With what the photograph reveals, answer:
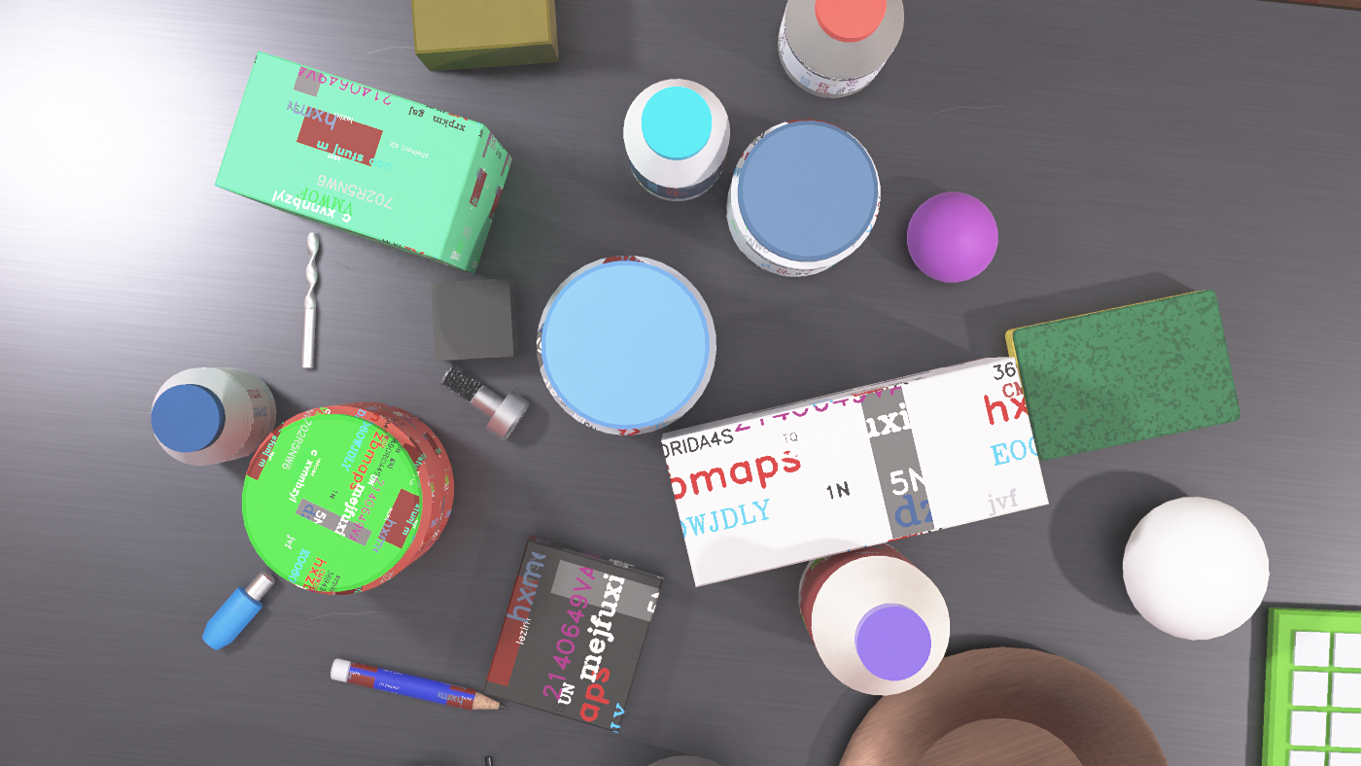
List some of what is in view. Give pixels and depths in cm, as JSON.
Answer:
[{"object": "sponge", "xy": [1125, 374], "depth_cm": 102.4}, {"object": "jar", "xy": [626, 345], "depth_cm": 95.3}]

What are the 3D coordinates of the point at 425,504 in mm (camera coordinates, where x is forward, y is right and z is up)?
(952, -111, -53)

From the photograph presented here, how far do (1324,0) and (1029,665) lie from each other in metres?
1.12

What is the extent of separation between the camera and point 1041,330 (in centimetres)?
102.4

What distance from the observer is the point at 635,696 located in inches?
41.53

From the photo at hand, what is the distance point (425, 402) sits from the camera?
105.4 centimetres

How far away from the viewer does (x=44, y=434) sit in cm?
105.4

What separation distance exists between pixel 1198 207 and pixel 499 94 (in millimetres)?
342

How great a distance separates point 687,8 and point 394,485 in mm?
283

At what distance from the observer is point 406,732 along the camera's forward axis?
1.05m

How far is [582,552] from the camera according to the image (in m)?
1.04

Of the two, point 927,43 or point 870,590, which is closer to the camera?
point 870,590

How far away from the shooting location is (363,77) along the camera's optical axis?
1052 mm

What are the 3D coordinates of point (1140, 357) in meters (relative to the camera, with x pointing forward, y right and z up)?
(1.024, 0.216, 0.012)

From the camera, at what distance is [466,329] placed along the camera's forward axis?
1017 millimetres

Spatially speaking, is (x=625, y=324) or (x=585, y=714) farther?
(x=585, y=714)

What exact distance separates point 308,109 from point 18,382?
253mm

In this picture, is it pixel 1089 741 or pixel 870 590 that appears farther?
pixel 1089 741
